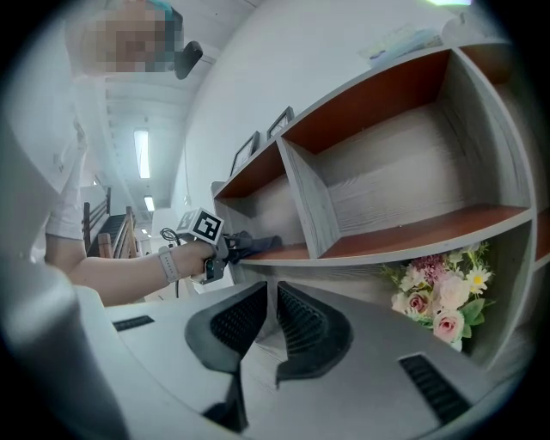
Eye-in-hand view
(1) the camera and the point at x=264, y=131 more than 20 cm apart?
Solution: Yes.
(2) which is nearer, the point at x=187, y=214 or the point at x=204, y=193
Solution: For the point at x=187, y=214 versus the point at x=204, y=193, closer to the camera is the point at x=187, y=214.
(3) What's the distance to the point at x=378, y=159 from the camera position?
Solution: The point at x=378, y=159 sits 20.1 cm from the camera.
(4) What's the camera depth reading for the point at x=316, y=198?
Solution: The camera is separated from the point at x=316, y=198 by 22.8 cm.
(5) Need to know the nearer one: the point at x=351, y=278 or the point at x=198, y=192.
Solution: Of the point at x=351, y=278 and the point at x=198, y=192, the lower depth value goes to the point at x=351, y=278.
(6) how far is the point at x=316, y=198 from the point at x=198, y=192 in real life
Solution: Straight-line distance, the point at x=198, y=192 to the point at x=316, y=198: 106.0 cm.
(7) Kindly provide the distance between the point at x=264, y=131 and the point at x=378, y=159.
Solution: The estimated distance from the point at x=378, y=159 to the point at x=264, y=131 is 36.0 cm.
